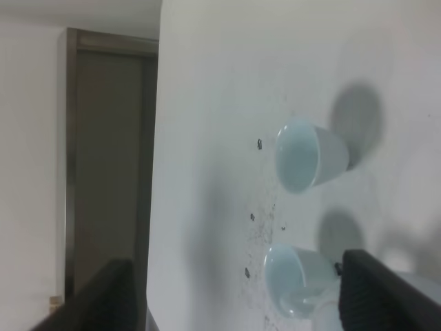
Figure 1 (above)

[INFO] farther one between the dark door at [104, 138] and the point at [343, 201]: the dark door at [104, 138]
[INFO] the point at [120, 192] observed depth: 1450 mm
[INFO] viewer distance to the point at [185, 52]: 646 mm
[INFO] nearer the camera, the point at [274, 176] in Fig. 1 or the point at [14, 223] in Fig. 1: the point at [274, 176] in Fig. 1
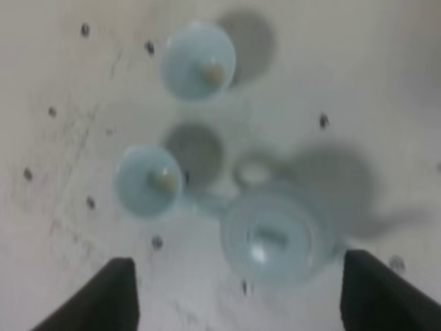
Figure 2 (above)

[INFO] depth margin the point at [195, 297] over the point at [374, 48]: 47 mm
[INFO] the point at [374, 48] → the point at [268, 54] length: 72 mm
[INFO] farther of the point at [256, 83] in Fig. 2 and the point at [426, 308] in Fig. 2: the point at [256, 83] in Fig. 2
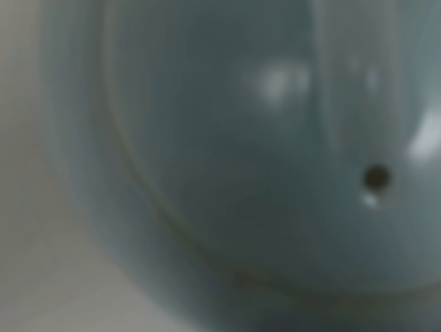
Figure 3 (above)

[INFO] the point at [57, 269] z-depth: 260 mm
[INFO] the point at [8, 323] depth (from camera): 263 mm
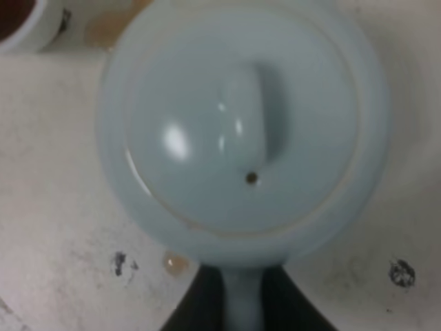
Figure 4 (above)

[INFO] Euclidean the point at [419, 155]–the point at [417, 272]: 44 mm
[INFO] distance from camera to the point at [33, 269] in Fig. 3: 256 mm
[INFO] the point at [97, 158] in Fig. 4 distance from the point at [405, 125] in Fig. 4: 120 mm
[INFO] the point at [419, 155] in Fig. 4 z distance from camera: 159 mm
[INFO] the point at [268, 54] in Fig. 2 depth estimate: 306 mm
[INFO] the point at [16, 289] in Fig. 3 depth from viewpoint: 257 mm
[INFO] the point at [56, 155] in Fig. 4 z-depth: 167 mm
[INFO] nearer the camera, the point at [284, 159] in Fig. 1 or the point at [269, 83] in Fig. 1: the point at [284, 159] in Fig. 1
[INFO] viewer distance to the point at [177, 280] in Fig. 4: 163 mm
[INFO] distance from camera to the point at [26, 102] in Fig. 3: 222 mm
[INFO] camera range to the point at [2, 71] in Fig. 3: 214 mm
